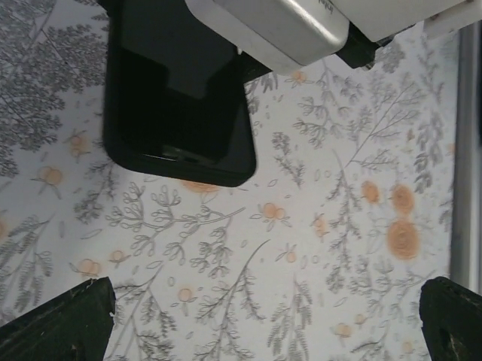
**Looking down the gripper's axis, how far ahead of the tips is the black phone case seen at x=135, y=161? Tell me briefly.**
Around 5.0 centimeters to go.

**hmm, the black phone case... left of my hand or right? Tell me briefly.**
Left, judging by the image.

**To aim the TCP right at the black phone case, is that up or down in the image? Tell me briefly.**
Up in the wrist-cam view.

